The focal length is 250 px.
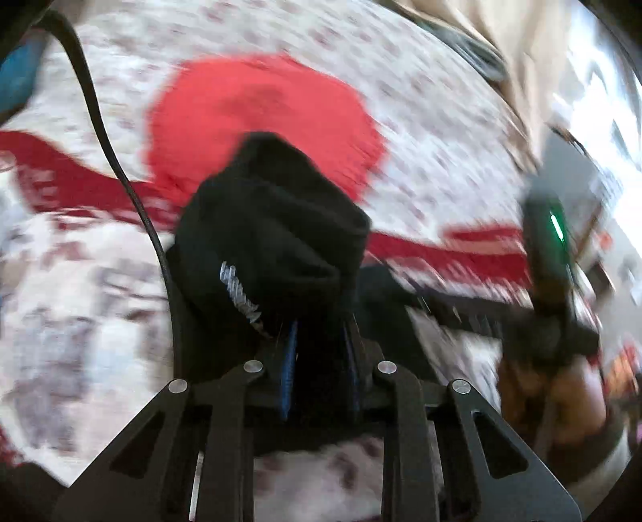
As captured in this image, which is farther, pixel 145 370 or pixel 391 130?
pixel 391 130

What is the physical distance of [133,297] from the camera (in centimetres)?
17.9

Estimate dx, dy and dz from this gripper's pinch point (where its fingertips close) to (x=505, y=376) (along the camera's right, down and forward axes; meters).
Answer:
(0.141, 0.050, 0.000)

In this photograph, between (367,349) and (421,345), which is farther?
(421,345)

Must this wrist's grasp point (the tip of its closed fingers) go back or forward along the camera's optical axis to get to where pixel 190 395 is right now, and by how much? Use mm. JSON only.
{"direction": "back", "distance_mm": 70}

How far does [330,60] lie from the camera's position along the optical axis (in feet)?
1.269

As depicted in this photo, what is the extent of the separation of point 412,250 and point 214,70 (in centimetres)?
45.7

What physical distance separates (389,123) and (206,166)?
1.382ft

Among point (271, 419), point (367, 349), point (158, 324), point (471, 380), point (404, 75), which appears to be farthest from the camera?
point (404, 75)

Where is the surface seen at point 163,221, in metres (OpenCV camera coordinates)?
(-0.191, -0.052, 0.259)

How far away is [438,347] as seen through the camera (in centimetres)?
26.8

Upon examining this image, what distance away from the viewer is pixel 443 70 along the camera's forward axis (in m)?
0.419

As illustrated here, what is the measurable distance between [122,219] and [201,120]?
0.170m

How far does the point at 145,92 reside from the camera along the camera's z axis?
0.995 ft

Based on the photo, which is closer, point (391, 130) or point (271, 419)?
point (271, 419)

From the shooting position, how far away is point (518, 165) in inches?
24.38

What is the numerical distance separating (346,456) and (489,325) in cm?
15.3

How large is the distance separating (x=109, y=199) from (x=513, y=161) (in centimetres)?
108.1

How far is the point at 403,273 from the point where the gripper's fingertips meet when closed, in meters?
0.256

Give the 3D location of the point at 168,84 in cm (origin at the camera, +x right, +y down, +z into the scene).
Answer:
(-24.3, -28.9, 26.8)

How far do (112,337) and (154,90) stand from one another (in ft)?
1.490

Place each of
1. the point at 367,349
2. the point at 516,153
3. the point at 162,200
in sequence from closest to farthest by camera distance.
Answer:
the point at 367,349
the point at 162,200
the point at 516,153

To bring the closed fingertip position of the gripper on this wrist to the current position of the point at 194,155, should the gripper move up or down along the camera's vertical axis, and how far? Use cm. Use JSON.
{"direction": "up", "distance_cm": 18.0}

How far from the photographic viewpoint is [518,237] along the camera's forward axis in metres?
0.531

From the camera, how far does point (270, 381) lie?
0.234 ft

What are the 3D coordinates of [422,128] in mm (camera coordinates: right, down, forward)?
(270, -347, 528)

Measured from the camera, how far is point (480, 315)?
0.386 ft
